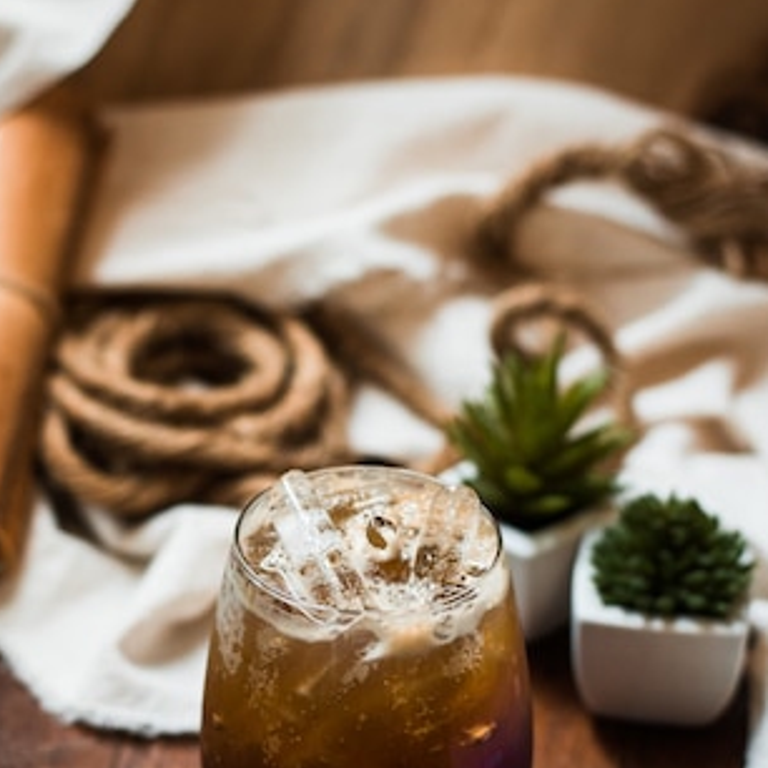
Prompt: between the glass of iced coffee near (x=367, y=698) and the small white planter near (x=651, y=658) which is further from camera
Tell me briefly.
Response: The small white planter, it's more distant.

